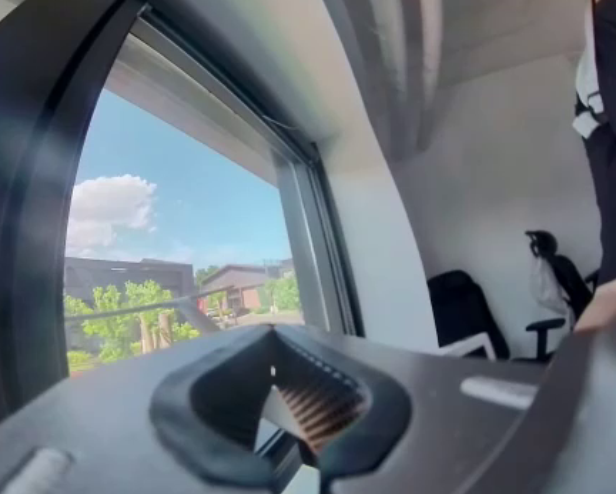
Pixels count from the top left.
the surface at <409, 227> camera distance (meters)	0.766
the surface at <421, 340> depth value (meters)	0.737
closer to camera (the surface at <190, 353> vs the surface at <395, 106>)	surface at <190, 353>
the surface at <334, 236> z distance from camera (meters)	0.829
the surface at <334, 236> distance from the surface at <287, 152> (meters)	0.359
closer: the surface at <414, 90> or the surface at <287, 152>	surface at <287, 152>
